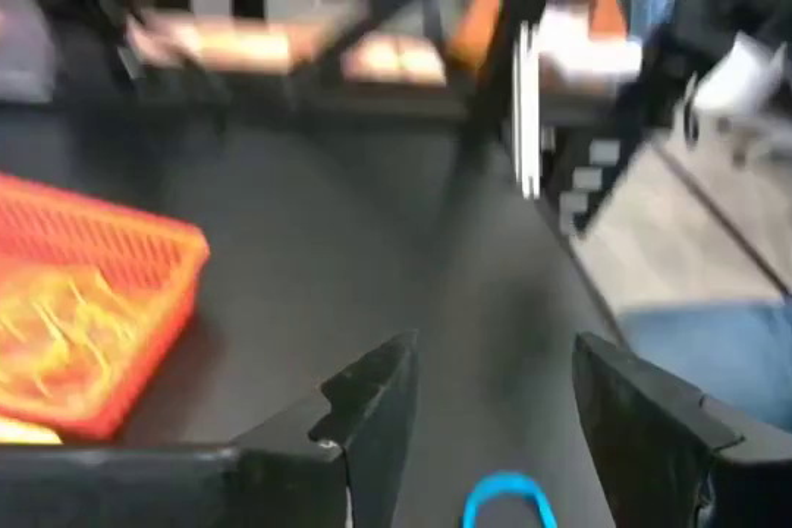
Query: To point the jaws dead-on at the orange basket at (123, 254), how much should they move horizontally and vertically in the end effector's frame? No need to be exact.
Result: 211mm left, 33mm down
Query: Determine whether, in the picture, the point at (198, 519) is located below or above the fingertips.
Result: below
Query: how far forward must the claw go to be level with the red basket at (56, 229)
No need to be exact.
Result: 170mm
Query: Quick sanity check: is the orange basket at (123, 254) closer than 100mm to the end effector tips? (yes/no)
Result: no
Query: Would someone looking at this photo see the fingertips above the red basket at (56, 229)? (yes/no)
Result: no
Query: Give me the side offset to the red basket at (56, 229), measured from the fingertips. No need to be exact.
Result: 246mm left
